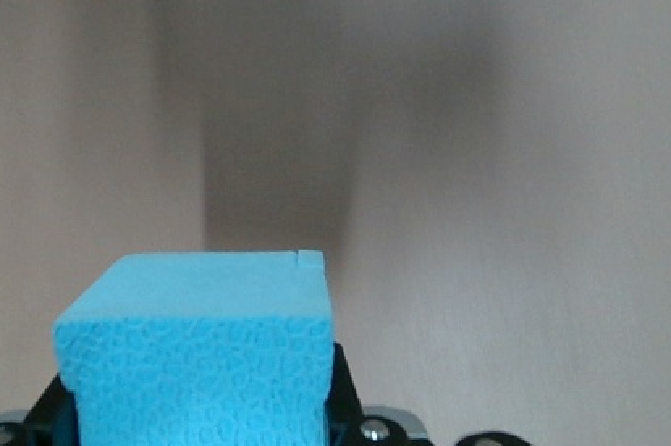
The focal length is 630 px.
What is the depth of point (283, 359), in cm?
12.8
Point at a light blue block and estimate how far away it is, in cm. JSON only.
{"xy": [193, 356], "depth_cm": 12.8}
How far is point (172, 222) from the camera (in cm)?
29.1
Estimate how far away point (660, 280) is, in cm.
23.9
